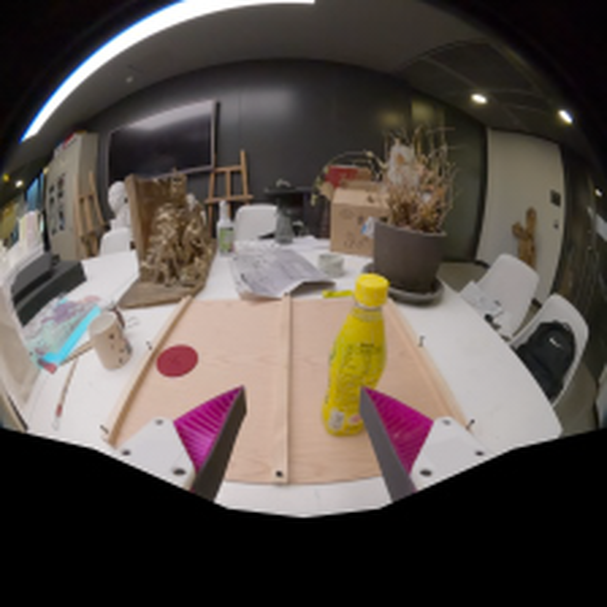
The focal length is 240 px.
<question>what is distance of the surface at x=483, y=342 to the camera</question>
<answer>464 mm</answer>
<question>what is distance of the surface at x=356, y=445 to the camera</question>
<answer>278 mm</answer>
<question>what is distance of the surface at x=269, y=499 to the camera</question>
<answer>207 mm</answer>
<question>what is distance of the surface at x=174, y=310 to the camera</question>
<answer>541 mm</answer>
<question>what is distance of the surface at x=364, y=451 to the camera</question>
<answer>269 mm</answer>
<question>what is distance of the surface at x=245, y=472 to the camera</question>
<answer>238 mm</answer>
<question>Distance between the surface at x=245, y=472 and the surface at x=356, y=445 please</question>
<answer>154 mm</answer>
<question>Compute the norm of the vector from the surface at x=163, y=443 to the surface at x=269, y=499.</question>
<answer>221 mm</answer>
